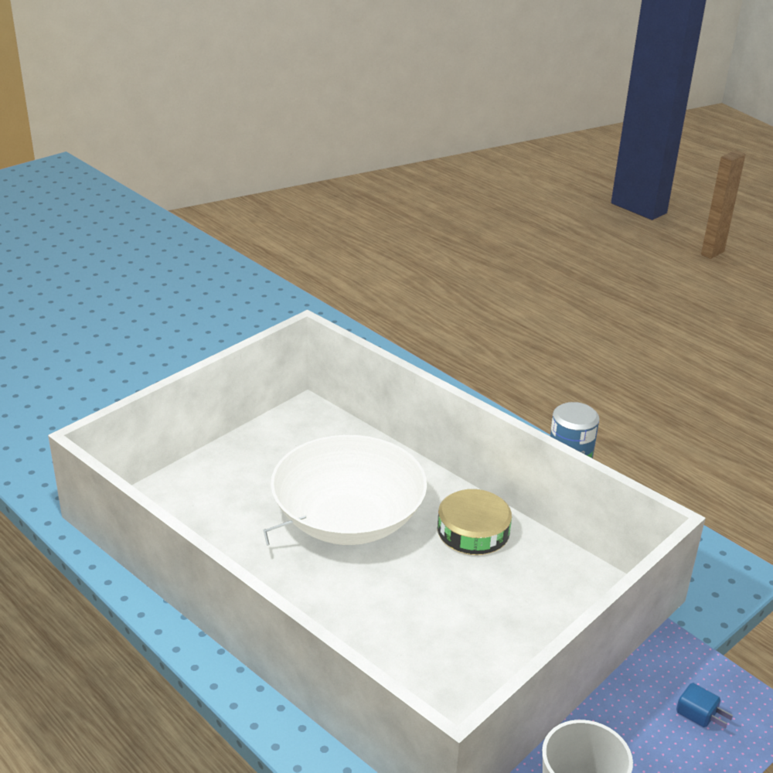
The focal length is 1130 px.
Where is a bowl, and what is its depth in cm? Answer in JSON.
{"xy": [349, 488], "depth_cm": 138.0}
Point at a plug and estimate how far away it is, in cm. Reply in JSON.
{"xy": [701, 706], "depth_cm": 109.7}
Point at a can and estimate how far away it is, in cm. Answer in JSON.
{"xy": [474, 522], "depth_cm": 129.1}
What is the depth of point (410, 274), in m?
3.129
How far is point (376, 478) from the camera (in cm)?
137.8
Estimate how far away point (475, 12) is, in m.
3.595
